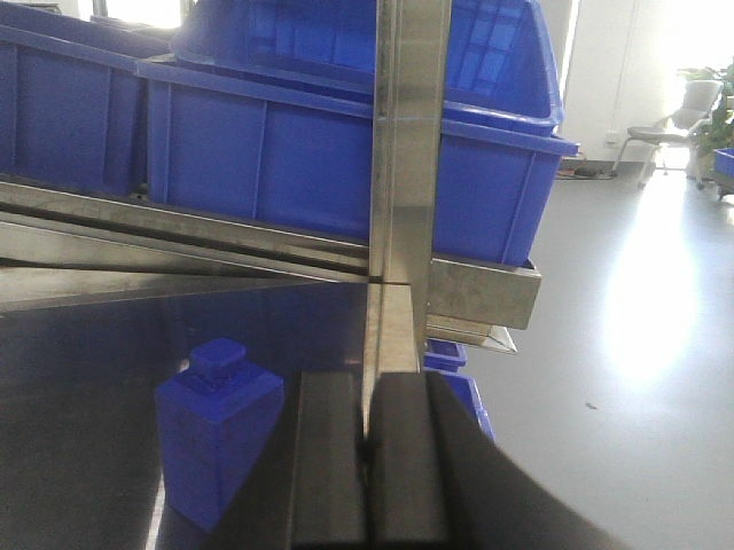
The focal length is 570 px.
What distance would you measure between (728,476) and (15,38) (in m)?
1.724

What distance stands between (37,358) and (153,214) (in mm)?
225

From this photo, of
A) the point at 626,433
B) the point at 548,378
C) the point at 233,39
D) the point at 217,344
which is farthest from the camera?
the point at 548,378

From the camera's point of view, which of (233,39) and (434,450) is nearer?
(434,450)

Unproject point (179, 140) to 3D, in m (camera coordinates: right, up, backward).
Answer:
(-0.200, 0.124, -0.608)

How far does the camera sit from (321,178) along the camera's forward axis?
615 millimetres

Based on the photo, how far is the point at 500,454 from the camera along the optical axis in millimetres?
88

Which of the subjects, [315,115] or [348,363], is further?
[315,115]

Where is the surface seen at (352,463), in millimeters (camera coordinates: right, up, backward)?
(-2, -32, -87)

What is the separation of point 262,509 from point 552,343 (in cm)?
216.0

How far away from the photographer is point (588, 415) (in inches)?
66.03

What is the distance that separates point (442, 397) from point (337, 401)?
0.020 meters

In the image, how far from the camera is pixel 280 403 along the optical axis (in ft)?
0.922

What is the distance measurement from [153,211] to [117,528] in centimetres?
38.7

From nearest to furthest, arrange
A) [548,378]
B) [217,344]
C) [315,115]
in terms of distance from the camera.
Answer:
[217,344] → [315,115] → [548,378]

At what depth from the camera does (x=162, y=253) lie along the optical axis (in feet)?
1.913

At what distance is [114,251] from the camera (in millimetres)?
584

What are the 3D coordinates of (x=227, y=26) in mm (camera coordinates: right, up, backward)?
(-180, 297, -737)

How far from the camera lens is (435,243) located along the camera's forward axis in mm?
634

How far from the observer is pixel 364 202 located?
0.620 meters

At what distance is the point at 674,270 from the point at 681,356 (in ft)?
3.129

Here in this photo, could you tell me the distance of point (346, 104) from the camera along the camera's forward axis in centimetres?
58.3
